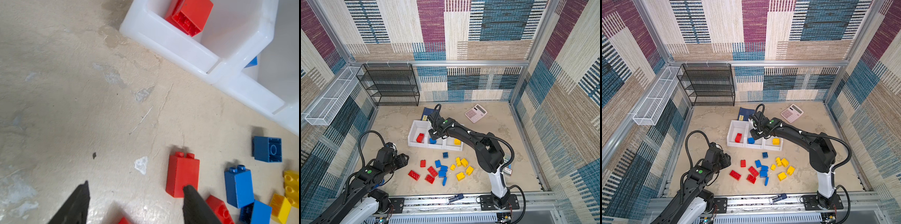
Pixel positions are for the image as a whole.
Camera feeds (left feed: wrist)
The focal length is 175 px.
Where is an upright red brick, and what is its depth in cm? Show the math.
Pixel: (182, 174)
Edges: (167, 173), (198, 177)
Size in pixels = √((198 − 167)² + (177 − 173)²) = 31 px
True size ≈ 3.6 cm
Distance from the camera = focal length × true size / size in pixels = 175 × 3.6 / 31 = 20.3 cm
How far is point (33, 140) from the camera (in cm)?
15.1
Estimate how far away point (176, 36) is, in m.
0.168
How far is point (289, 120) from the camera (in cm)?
23.9
